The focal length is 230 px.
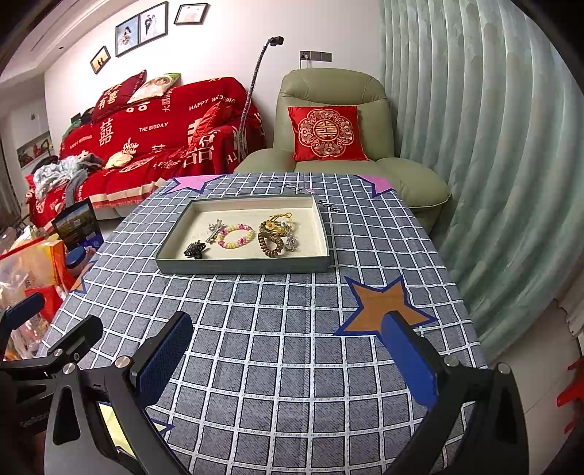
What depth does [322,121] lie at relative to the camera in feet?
3.58

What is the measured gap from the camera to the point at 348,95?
1.14m

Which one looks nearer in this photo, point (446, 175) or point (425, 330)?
point (425, 330)

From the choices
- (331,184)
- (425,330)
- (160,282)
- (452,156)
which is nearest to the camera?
(425,330)

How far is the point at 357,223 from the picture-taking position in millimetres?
467

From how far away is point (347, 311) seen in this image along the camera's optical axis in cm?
29.9

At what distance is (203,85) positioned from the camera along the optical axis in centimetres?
131.9

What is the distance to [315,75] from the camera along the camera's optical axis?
3.681 ft

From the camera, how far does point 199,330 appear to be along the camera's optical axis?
27.5 cm

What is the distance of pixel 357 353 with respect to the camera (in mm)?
248

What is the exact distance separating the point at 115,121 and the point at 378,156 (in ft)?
7.36

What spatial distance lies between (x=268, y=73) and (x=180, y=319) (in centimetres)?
196.1

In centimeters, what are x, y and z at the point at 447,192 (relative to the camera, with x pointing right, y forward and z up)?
(72.2, 78.9, 25.5)

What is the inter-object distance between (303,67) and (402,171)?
1262 mm

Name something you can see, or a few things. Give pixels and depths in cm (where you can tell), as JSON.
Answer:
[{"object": "gold trinket", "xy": [277, 223], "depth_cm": 44.9}, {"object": "curtain", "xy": [492, 146]}, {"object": "silver clip", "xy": [215, 230], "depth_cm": 43.3}, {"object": "shallow grey tray", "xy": [244, 266], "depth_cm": 34.1}, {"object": "brown coil hair tie", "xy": [270, 246]}]

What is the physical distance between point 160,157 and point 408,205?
1.44 meters

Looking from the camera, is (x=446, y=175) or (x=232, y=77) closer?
(x=446, y=175)

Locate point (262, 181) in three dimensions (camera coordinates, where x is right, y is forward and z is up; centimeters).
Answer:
(-6.8, 63.7, 19.9)
